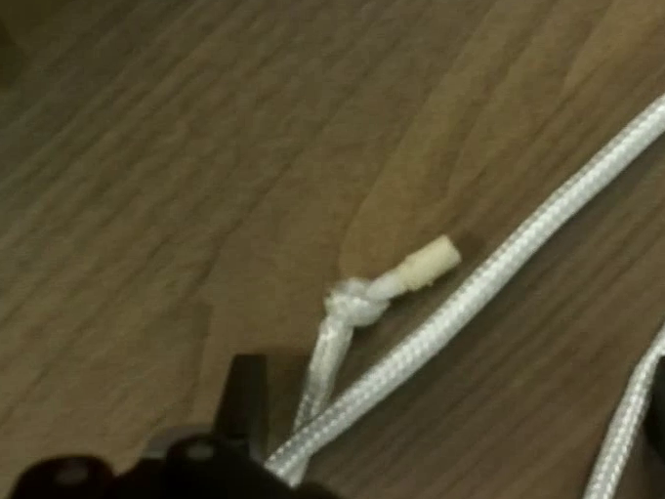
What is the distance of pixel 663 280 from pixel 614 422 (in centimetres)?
3.4

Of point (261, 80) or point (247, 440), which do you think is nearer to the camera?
point (247, 440)

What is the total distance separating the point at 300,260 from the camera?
0.515 feet

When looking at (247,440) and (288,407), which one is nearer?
(247,440)

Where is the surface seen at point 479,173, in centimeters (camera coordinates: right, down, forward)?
(3.2, -1.6, 15.6)

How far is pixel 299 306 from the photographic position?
6.22 inches

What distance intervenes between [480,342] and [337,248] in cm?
3.9

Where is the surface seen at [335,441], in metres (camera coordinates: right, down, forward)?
(0.001, 0.044, 0.162)

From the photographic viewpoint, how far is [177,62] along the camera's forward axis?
0.497 ft

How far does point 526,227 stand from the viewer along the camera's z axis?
0.509ft

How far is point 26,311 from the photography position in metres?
0.156

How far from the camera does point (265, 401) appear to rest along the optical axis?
0.145 m

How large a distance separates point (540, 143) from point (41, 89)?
106mm

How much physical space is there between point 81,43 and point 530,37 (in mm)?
94

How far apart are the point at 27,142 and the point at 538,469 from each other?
0.135m

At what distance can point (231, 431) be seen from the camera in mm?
124

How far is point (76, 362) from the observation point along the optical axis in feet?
0.519

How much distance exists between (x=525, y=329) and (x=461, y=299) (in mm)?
18

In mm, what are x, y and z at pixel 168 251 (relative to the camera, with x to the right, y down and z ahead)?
(-36, 1, 156)

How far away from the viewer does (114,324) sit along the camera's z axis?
0.157 m

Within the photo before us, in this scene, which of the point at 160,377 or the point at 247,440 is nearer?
the point at 247,440
